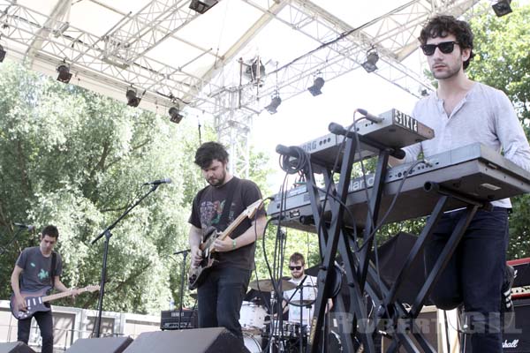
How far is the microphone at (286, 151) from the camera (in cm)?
239.8
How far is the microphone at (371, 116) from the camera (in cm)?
214.1
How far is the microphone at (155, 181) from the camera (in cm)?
598.8
